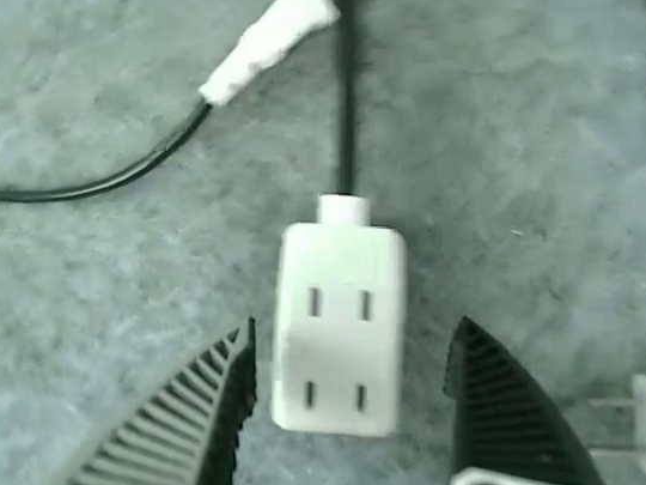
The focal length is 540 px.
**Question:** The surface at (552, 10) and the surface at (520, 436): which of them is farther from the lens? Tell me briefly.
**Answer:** It's the surface at (552, 10).

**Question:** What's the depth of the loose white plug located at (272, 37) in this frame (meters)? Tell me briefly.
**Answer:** Looks like 0.115 metres.

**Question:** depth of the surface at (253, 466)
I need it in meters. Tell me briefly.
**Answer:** Looks like 0.136 metres.

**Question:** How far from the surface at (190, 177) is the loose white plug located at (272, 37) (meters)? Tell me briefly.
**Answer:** Roughly 0.037 metres.

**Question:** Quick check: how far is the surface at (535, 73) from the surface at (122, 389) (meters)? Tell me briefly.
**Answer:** About 0.123 metres apart.

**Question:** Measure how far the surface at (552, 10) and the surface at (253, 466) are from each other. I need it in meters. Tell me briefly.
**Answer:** roughly 0.126 metres

